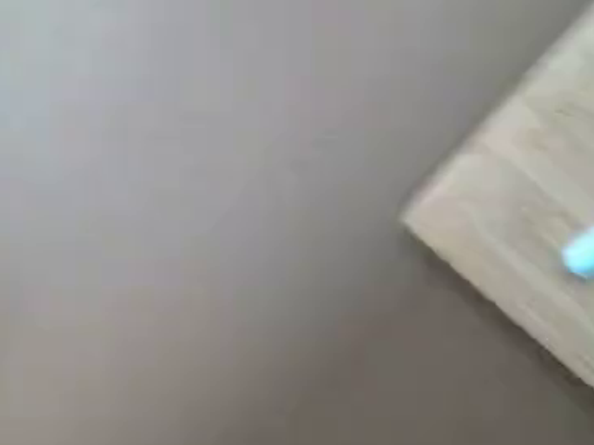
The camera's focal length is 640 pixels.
Find the depth of the spot at pixel (31, 256). Measure in millimetres. Roughly is fine.
480 millimeters
Verify: the spot at pixel (117, 337) has smaller depth from the camera than the spot at pixel (512, 110). Write 1 for yes and 0 for no.
0
How far away does the spot at pixel (483, 375) sit from the point where this was shot (millimetres)? Roughly is fine.
452 millimeters
Is the spot at pixel (466, 211) nearer than 590 millimeters to the camera or not? Write 1 for yes and 0 for no.
1
From where this photo was taken, how far away is the spot at pixel (123, 33) (millimetres)? Roughly is fine.
438 millimeters
